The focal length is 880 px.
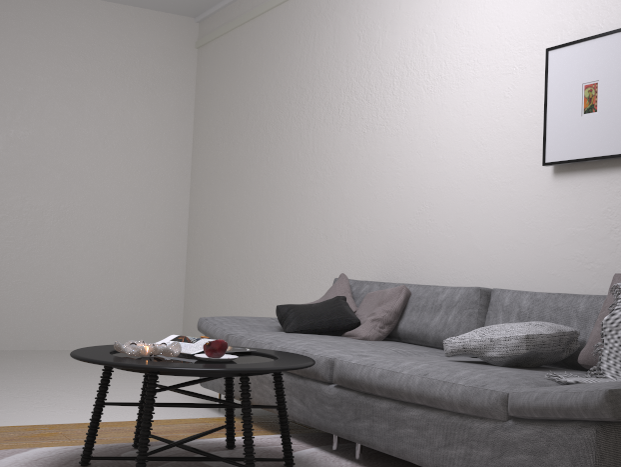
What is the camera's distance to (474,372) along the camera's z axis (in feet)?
10.4

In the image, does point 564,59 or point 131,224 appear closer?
point 564,59

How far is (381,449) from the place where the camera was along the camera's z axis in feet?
11.2

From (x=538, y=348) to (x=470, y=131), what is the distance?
1822mm

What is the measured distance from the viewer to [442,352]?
4.24m

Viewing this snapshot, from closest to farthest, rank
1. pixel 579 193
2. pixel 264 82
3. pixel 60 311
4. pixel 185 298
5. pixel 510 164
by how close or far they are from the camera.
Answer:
pixel 579 193
pixel 510 164
pixel 264 82
pixel 60 311
pixel 185 298

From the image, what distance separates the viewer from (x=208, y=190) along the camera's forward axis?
26.7ft

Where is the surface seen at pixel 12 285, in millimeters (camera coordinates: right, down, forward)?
(-2605, 453, 7724)

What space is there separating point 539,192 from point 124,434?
2305mm

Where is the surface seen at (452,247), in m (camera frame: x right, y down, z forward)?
(0.80, 0.08, 4.95)

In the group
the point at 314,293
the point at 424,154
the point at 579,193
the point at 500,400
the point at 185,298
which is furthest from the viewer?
the point at 185,298

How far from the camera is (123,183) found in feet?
27.0

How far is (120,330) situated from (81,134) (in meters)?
1.83

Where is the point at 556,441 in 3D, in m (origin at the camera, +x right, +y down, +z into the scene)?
(0.73, 0.61, 2.63)

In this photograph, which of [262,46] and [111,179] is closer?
[262,46]

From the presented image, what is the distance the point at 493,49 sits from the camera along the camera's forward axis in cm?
474

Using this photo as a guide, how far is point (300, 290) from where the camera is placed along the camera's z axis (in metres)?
6.48

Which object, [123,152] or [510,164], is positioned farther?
[123,152]

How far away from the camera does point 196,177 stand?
27.6 feet

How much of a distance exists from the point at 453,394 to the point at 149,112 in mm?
5936

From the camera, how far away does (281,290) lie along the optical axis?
6740mm

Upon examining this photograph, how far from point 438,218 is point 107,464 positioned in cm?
245

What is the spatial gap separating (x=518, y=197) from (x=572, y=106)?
0.58 metres
